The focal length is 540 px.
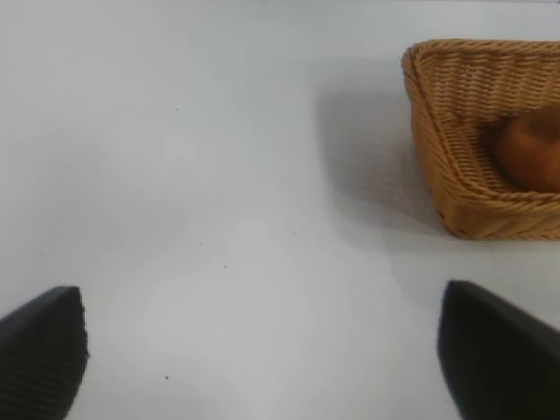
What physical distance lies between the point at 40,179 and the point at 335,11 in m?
0.405

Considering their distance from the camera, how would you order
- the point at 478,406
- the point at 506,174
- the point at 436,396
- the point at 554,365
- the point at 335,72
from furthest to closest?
the point at 335,72 > the point at 506,174 > the point at 436,396 > the point at 478,406 > the point at 554,365

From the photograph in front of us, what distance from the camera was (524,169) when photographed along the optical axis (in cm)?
48.2

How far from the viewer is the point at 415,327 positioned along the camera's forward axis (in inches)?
16.06

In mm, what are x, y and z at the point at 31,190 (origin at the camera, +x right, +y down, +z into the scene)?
(-216, -17, 463)

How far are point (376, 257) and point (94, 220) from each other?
9.36 inches

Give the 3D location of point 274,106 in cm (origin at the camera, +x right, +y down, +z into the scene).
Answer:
(-0.6, -10.7, 55.1)

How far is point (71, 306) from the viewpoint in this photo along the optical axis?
116 millimetres

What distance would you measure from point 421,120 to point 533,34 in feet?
1.066

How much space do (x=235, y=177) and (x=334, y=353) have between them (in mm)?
184

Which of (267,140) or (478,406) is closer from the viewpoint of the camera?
(478,406)

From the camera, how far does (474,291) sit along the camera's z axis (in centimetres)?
11.3

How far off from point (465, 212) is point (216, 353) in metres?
0.211

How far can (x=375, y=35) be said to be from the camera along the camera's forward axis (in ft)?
2.102

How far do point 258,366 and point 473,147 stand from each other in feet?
0.947

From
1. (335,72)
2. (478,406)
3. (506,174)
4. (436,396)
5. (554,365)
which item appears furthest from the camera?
(335,72)

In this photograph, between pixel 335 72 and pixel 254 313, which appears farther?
pixel 335 72

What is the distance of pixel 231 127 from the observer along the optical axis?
52.9 cm

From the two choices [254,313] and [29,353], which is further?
[254,313]

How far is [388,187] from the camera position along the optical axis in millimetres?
494

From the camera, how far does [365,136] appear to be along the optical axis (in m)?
0.533

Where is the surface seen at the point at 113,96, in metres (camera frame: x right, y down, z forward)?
(-0.170, -0.115, 0.544)

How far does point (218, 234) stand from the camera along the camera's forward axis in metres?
0.448
